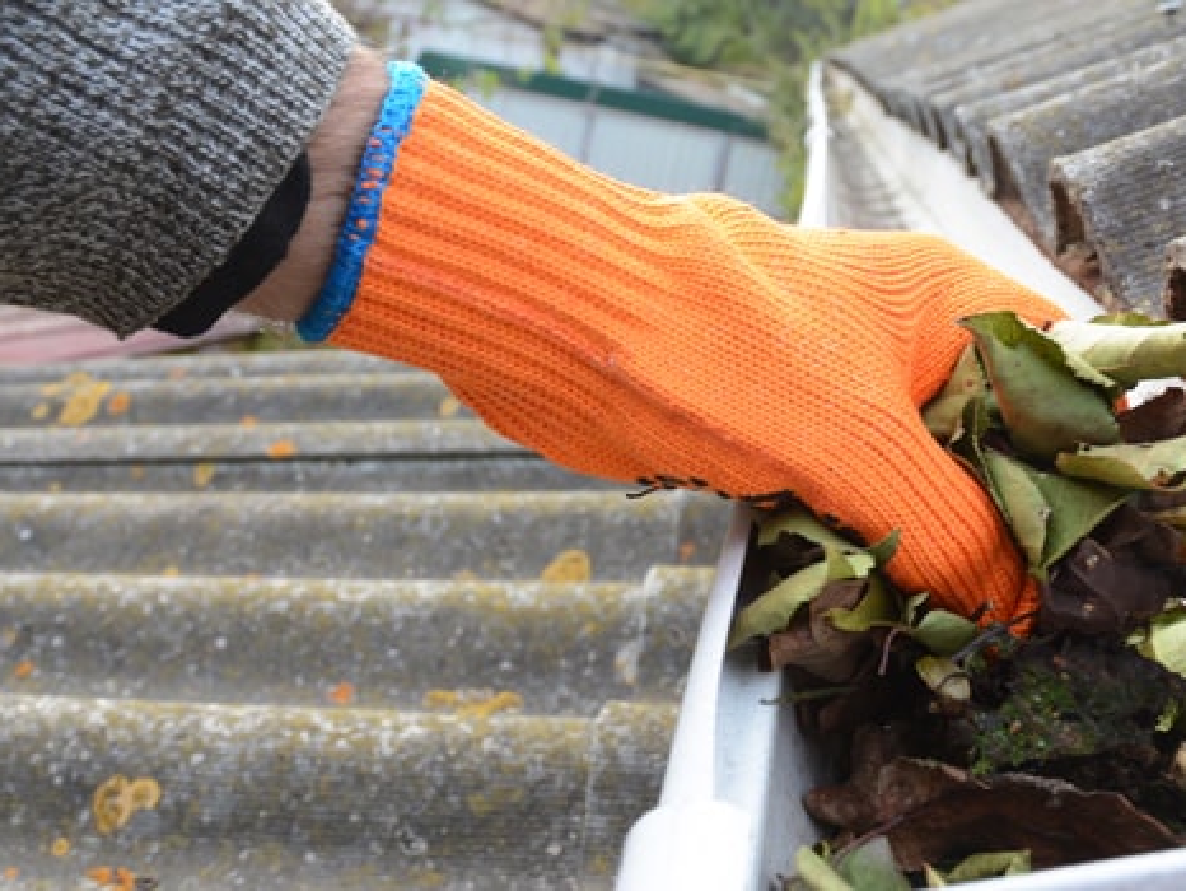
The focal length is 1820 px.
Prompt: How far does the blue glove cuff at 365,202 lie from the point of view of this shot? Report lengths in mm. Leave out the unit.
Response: 472

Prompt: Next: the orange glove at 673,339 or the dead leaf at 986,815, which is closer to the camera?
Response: dead leaf

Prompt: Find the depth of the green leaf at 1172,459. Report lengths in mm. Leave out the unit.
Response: 449

